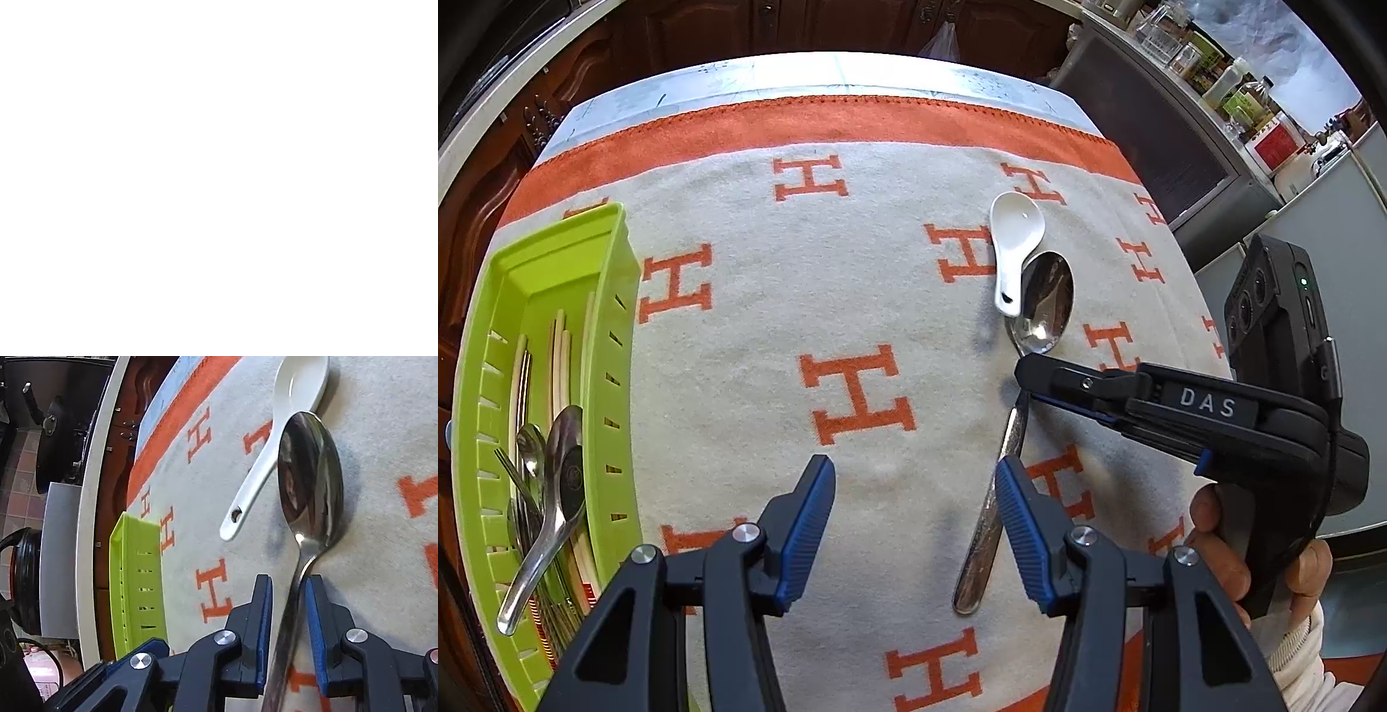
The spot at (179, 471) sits 287 millimeters from the camera.
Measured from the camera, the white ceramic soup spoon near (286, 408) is 140 millimeters away.
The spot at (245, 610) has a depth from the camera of 101 millimeters.
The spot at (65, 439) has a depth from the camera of 753 millimeters.
